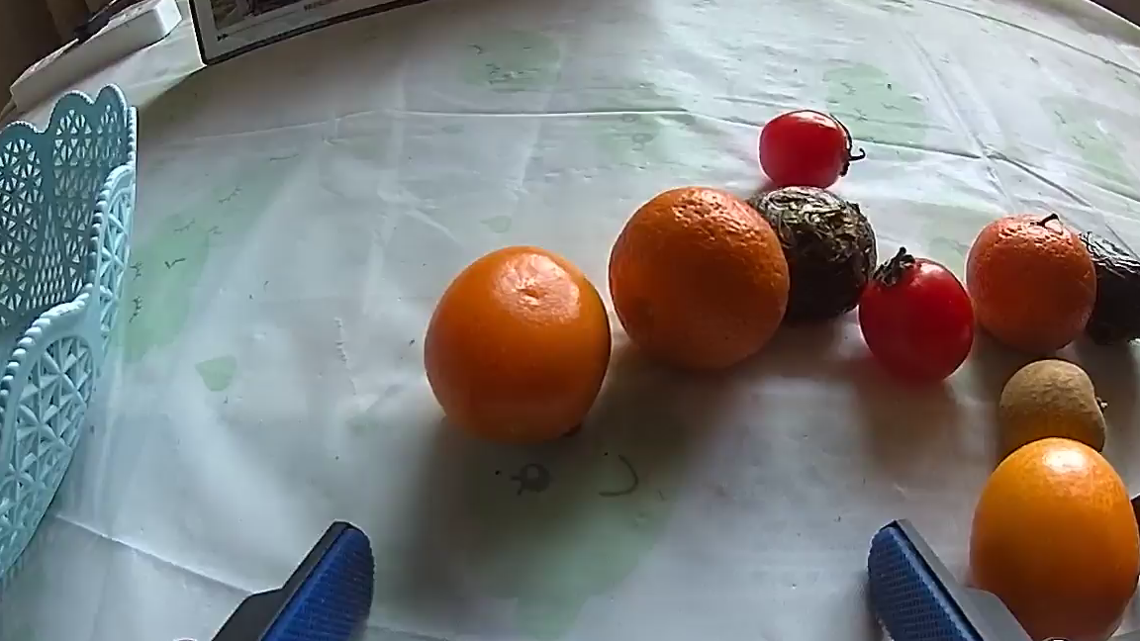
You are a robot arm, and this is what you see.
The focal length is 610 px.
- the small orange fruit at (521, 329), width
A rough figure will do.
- Approx. 3cm
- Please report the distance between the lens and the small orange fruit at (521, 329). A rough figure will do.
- Approx. 11cm
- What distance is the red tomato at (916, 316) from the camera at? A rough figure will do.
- Approx. 12cm
